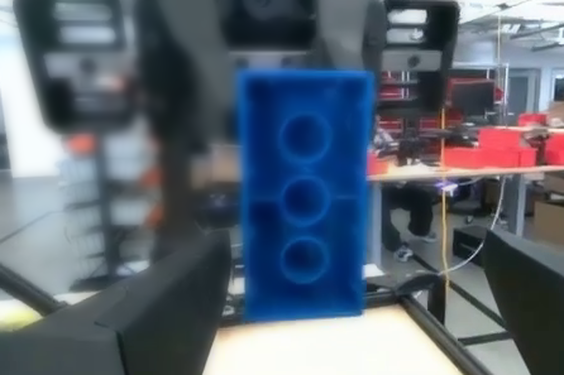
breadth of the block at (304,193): 0.032 metres
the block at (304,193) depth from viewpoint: 0.110 metres
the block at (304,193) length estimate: 0.067 metres
